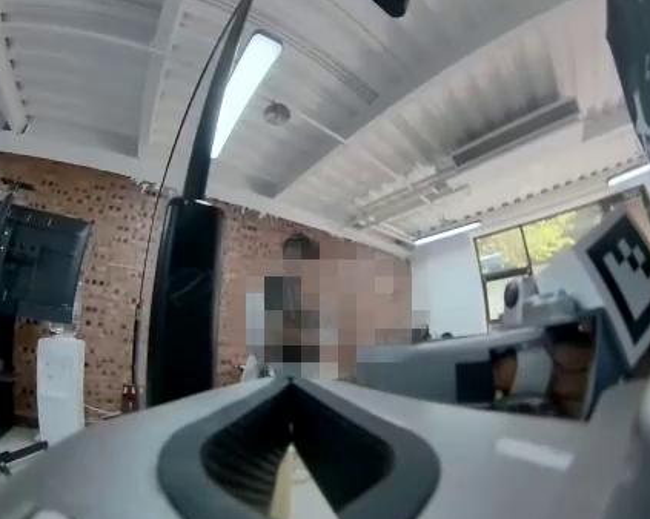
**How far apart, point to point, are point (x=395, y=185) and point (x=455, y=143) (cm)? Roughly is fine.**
85

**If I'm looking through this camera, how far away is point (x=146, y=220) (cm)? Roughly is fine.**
158

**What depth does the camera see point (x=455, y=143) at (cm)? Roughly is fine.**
206

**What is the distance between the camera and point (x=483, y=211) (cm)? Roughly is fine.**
343

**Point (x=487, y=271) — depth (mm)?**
3538

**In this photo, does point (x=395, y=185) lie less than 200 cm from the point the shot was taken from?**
no

